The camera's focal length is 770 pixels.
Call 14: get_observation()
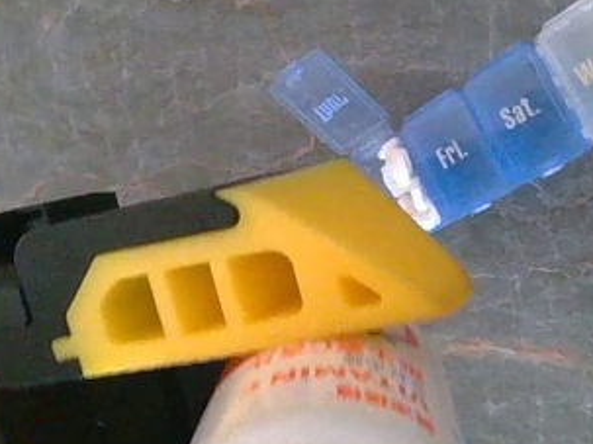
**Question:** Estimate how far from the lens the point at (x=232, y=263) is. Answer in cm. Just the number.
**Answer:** 11.9

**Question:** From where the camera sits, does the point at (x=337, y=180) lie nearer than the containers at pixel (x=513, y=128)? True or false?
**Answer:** True

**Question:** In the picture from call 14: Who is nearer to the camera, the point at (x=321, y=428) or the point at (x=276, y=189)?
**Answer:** point at (x=321, y=428)

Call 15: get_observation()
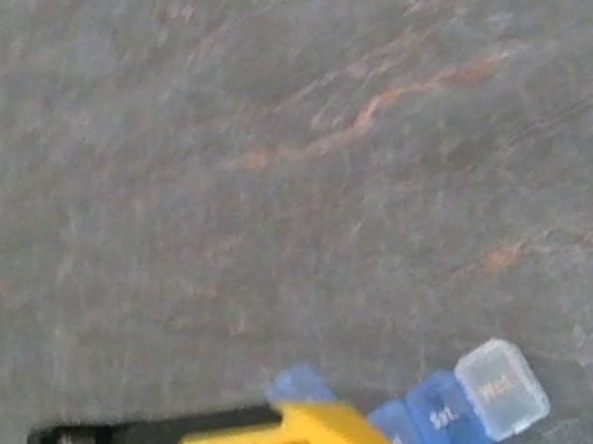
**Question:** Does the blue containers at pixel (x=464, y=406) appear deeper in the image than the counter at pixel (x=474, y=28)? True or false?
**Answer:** False

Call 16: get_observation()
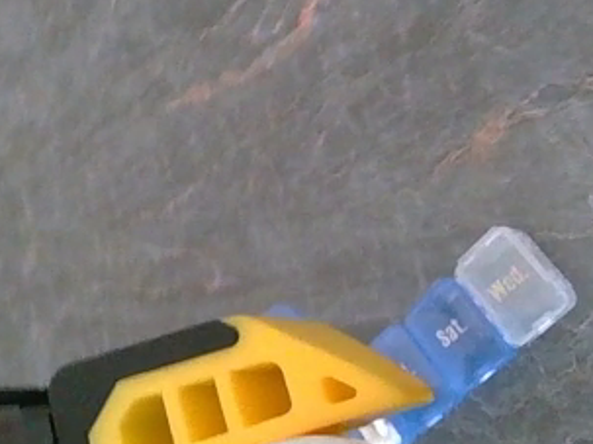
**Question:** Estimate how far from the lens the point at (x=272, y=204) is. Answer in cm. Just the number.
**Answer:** 37.3

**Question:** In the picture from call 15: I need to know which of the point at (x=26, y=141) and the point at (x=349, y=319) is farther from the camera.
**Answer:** point at (x=26, y=141)

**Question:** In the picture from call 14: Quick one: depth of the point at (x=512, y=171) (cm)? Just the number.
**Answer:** 24.7

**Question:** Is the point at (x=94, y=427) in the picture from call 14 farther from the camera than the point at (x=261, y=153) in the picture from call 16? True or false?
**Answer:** False

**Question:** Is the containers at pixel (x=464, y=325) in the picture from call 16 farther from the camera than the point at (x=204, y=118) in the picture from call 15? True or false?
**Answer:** False

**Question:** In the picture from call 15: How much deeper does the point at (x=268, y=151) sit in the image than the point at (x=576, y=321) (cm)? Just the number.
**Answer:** 11.5

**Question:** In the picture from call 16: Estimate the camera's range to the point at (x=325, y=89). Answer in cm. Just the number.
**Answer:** 36.0

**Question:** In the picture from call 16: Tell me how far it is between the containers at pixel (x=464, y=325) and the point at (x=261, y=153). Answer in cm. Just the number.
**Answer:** 14.4

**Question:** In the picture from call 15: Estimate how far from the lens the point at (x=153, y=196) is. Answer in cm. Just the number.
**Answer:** 50.2

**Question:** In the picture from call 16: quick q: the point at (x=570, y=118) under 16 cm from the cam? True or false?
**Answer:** False

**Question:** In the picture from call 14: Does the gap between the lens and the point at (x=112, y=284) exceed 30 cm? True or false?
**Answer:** False

